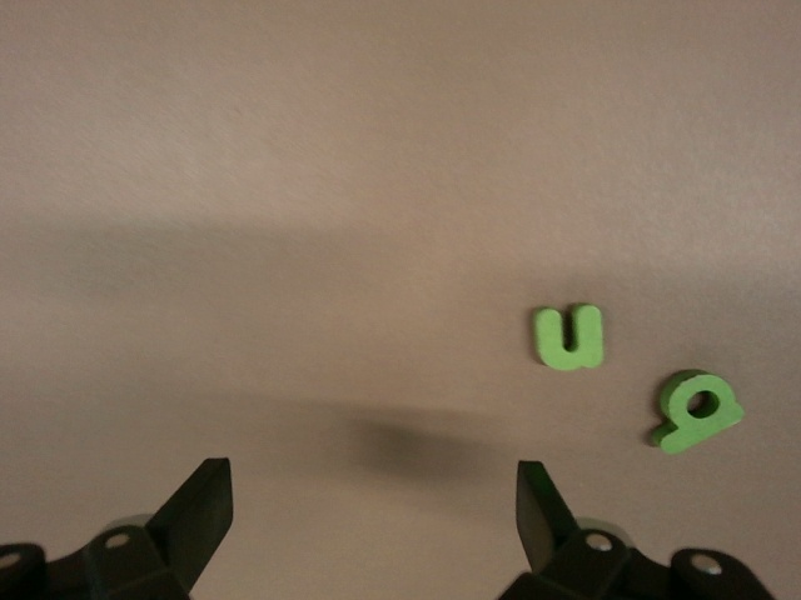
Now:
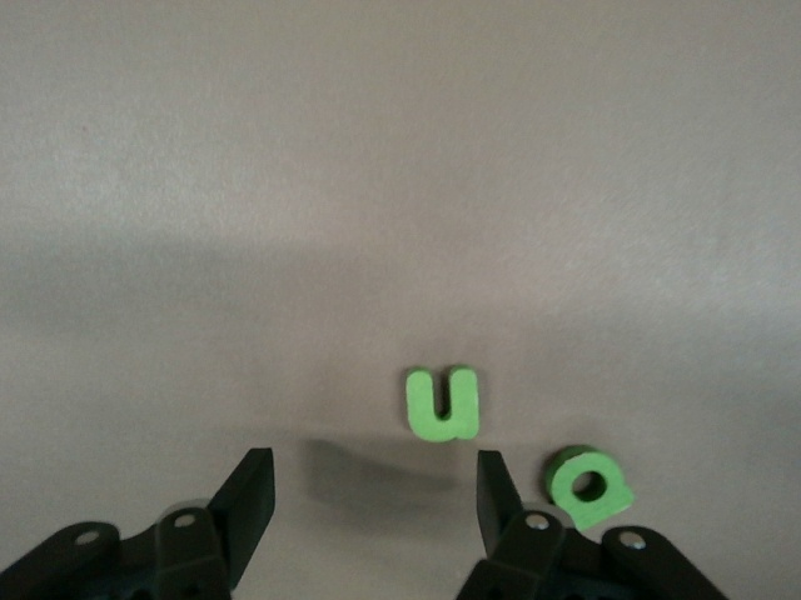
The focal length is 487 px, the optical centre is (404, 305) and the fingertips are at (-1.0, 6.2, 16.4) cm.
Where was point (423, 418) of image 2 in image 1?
[553, 349]
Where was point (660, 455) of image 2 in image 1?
[769, 375]
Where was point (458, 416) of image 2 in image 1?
[584, 348]
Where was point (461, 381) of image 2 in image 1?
[586, 318]
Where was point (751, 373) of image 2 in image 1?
out of view
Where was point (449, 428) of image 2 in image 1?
[576, 358]
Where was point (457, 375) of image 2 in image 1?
[583, 312]
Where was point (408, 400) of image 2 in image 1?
[539, 335]
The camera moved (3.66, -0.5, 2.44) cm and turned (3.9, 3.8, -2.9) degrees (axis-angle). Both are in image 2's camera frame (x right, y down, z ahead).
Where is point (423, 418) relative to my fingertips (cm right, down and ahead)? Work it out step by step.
Match in image 1: (553, 349)
Lens distortion: small
Corrected for the turn = (553, 349) rotated by (-3.9, -3.8, 2.9) degrees = (516, 388)
Disparity in x = 516 - 423 = 93 px
Pixels from centre = 516 - 404 = 112 px
Depth = (focal length * move right - pixels from centre * move ahead) / disparity = (487 * 3.66 - 112 * 2.44) / 93 = (1782.42 - 273.28) / 93 = 1509.14 / 93 = 16.2 cm
Right of the camera = (x - centre x) * depth / focal length = (423 - 404) * 16.2 / 487 = 0.6 cm
Down from the camera = (y - centre y) * depth / focal length = (418 - 305) * 16.2 / 487 = 3.8 cm
From the fingertips = (right, down, depth) - fingertips = (0.6, 3.8, 16.2) - (-1.0, 6.2, 16.4) = (1.6, -2.4, -0.2) cm
Would closing now pinch that exact spot? no
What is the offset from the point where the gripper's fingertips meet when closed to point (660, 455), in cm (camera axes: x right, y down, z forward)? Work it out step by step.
Match in image 1: (769, 375)
Lens distortion: small
Corrected for the turn = (769, 375) rotated by (-3.9, -3.8, 2.9) degrees = (721, 422)
Disparity in x = 721 - 660 = 61 px
Pixels from centre = 721 - 404 = 317 px
Depth = (focal length * move right - pixels from centre * move ahead) / disparity = (487 * 3.66 - 317 * 2.44) / 61 = (1782.42 - 773.48) / 61 = 1008.94 / 61 = 16.5 cm
Right of the camera = (x - centre x) * depth / focal length = (660 - 404) * 16.5 / 487 = 8.7 cm
Down from the camera = (y - centre y) * depth / focal length = (455 - 305) * 16.5 / 487 = 5.1 cm
From the fingertips = (right, down, depth) - fingertips = (8.7, 5.1, 16.5) - (-1.0, 6.2, 16.4) = (9.7, -1.1, 0.1) cm
Would closing now pinch that exact spot? no
